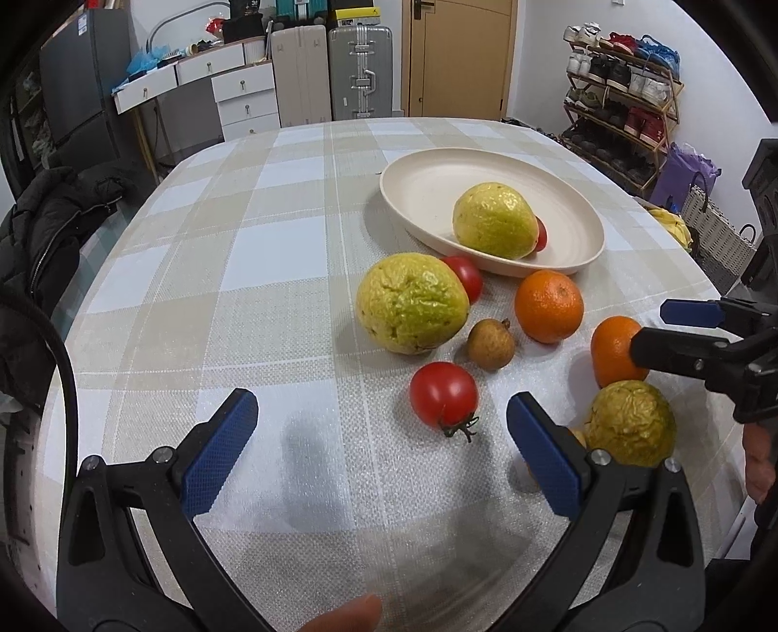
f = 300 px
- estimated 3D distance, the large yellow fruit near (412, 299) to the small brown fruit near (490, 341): 51 millimeters.
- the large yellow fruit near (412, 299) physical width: 54 millimeters.
